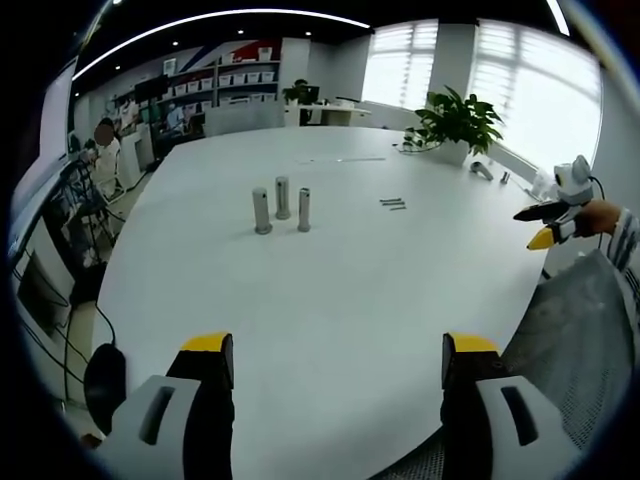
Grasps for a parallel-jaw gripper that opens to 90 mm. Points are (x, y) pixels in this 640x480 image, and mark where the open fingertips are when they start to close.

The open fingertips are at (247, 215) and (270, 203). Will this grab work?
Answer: Yes

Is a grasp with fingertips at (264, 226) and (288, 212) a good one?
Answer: No

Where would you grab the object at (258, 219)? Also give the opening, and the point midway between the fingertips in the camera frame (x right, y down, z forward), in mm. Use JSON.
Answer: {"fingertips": [[247, 212], [275, 208]], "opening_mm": 40, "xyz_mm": [-100, -47, 276]}

